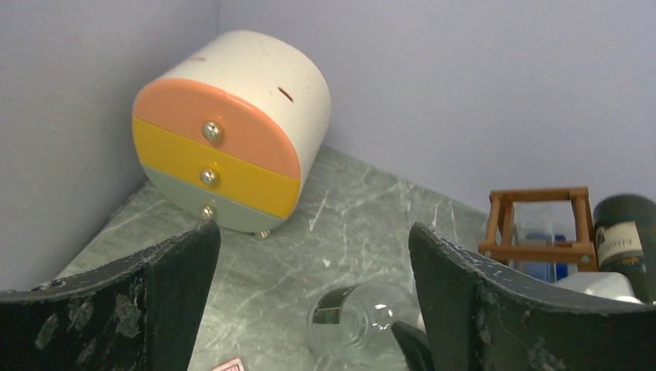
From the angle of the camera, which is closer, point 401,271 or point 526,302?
point 526,302

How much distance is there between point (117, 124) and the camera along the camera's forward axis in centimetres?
46.1

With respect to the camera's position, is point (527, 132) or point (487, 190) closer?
point (527, 132)

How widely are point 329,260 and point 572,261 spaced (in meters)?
0.329

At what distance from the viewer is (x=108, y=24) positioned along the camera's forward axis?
1.271 feet

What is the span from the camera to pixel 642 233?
40.1cm

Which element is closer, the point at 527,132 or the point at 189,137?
the point at 189,137

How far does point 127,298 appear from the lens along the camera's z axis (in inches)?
3.13

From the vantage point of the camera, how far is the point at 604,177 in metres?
0.608

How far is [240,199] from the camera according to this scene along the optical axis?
45.5 cm

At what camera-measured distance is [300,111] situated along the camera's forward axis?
1.358 ft

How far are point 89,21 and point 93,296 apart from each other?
0.417 m

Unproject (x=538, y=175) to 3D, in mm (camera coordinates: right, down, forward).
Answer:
(409, -23, 642)

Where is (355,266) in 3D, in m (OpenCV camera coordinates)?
(0.047, 0.131, 0.556)

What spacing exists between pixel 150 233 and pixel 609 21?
2.382 ft

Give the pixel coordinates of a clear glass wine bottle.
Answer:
(360, 313)

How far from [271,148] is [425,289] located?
29.1 cm

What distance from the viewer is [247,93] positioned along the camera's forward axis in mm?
367
